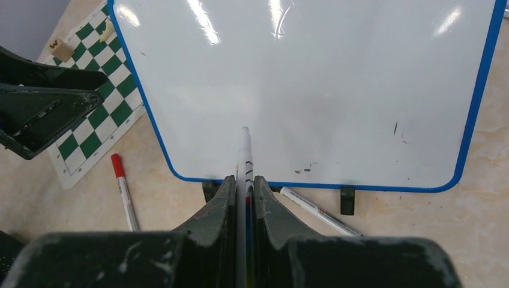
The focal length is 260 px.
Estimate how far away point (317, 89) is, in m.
0.212
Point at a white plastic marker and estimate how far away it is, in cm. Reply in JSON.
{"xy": [115, 157], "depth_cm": 39.1}
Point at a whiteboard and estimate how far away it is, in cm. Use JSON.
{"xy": [349, 78], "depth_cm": 19.9}
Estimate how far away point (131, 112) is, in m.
0.422
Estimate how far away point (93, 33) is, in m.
0.533
